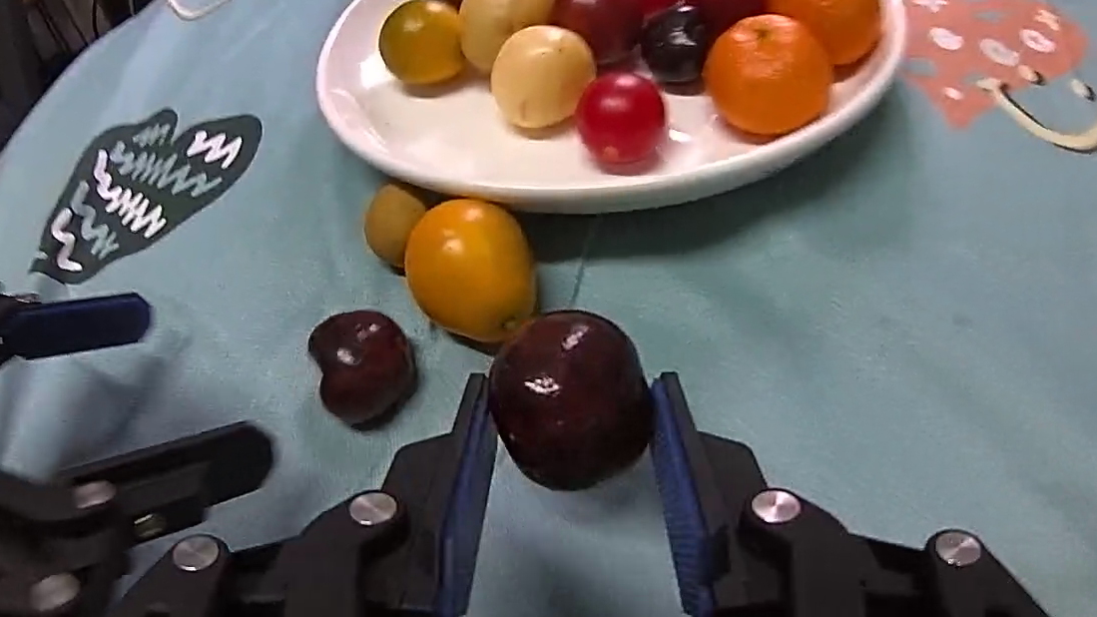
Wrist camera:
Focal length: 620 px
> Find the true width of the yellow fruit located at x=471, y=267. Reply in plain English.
The breadth of the yellow fruit located at x=471, y=267 is about 3.6 centimeters.
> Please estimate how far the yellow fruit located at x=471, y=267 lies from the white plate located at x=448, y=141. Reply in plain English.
The distance of the yellow fruit located at x=471, y=267 from the white plate located at x=448, y=141 is about 9.0 centimeters.
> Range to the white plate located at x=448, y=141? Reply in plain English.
Measured from the camera, the white plate located at x=448, y=141 is 23.6 centimeters away.
